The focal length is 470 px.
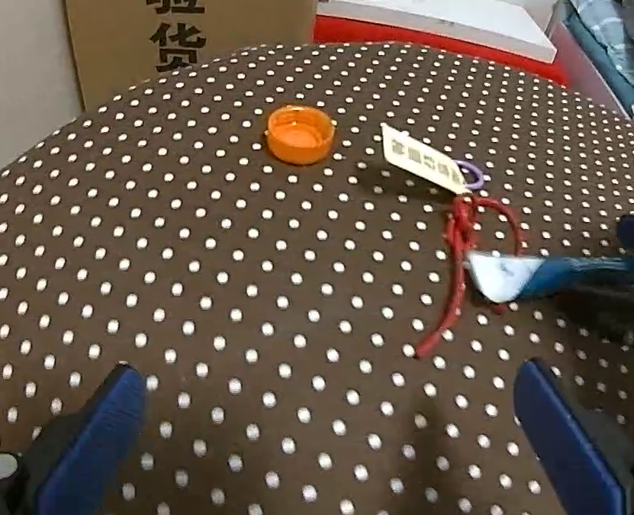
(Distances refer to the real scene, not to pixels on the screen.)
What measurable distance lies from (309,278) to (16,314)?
4.39 inches

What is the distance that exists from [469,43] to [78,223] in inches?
45.92

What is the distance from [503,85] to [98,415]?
29.8 centimetres

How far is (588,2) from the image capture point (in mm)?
1104

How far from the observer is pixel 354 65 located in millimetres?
267

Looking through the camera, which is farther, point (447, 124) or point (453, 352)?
point (447, 124)

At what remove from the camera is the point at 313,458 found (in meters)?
0.14

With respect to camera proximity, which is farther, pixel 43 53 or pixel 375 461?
pixel 43 53

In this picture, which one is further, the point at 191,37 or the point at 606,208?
the point at 191,37

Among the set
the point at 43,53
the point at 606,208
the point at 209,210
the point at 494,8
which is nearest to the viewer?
the point at 209,210

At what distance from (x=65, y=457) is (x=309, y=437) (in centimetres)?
8.2

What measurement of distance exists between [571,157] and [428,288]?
0.479 feet

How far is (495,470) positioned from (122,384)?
0.12 m

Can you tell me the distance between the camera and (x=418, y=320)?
0.17 m

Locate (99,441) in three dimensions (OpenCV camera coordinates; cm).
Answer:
(-4.5, 3.8, 8.5)

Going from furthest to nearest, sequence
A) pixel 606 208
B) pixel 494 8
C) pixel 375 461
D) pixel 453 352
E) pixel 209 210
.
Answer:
1. pixel 494 8
2. pixel 606 208
3. pixel 209 210
4. pixel 453 352
5. pixel 375 461

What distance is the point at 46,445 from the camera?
0.07 m

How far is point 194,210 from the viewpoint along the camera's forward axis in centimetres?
18.5

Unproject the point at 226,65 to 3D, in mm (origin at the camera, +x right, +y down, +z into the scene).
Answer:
(-52, -108, 248)

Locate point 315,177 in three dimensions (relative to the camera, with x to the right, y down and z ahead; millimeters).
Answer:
(-1, -35, 205)

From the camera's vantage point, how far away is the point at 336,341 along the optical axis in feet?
0.53

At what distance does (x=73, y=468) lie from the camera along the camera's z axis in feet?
0.24

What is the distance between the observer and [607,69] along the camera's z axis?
101.8cm
